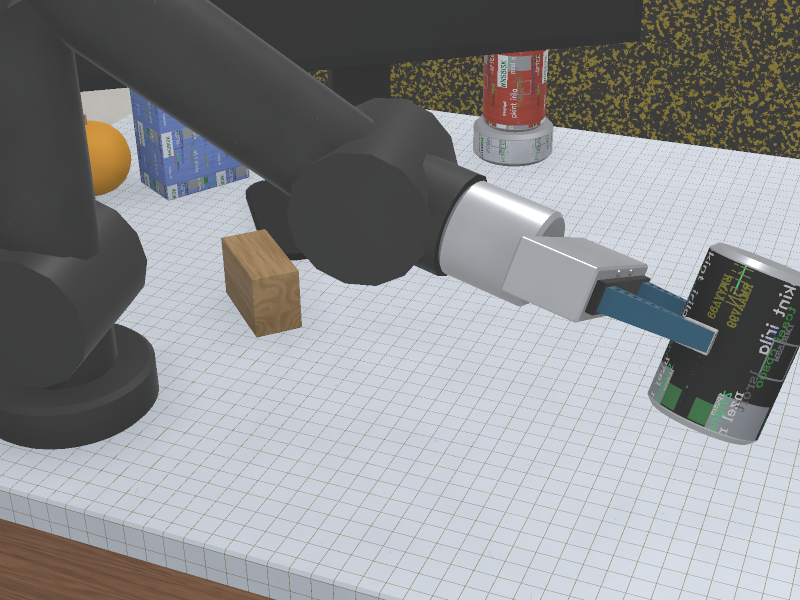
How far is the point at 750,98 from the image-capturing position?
137.0 cm

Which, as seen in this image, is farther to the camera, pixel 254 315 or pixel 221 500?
pixel 254 315

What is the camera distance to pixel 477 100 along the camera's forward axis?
1.502 m

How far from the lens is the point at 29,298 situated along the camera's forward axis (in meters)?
0.816

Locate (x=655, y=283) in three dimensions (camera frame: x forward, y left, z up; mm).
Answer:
(1071, -221, 14)

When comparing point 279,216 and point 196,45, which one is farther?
point 279,216

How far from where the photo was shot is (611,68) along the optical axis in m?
1.417

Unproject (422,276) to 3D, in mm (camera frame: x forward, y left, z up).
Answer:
(1088, -20, 21)

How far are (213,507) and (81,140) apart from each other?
256 millimetres

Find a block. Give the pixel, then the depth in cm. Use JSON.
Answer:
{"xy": [262, 282], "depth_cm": 97.8}

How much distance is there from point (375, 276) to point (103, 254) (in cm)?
19.0

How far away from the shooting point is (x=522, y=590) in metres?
0.736

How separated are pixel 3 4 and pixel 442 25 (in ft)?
1.636

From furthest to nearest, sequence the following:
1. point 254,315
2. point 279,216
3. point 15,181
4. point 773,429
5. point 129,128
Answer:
point 129,128 > point 279,216 > point 254,315 > point 773,429 > point 15,181

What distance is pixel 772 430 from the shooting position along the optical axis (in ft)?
2.876

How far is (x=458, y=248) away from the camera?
0.817m

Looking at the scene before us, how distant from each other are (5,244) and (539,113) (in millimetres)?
641

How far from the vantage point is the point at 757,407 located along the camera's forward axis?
29.77 inches
